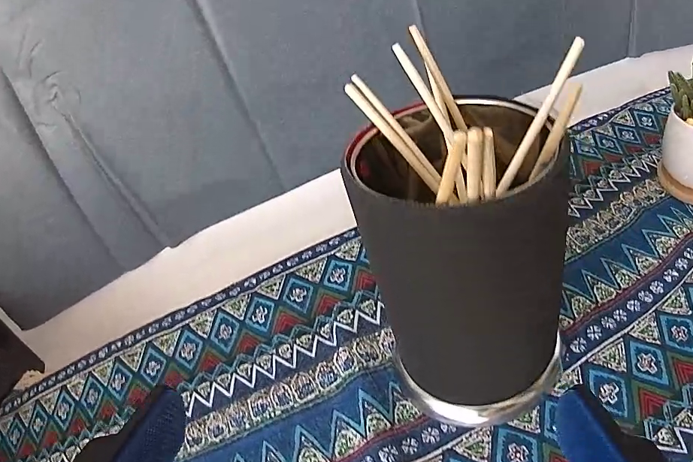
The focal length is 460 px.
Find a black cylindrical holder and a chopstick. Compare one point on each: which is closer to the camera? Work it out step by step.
Black cylindrical holder: pixel (467, 276), depth ≈ 19.4 cm
Chopstick: pixel (359, 94), depth ≈ 22.8 cm
Comparison: 19.4 < 22.8
Closer: black cylindrical holder
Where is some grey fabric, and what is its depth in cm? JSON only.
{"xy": [100, 2], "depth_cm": 31.5}
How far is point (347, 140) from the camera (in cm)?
49.6
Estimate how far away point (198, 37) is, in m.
0.371
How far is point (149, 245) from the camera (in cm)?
47.8
